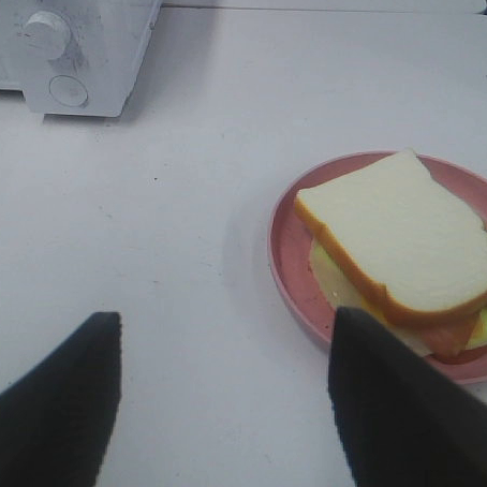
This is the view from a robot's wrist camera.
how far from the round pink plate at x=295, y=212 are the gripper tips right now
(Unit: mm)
297 millimetres.

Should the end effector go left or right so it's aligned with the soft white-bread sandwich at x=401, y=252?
Right.

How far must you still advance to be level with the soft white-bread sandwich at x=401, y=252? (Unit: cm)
22.1 centimetres.

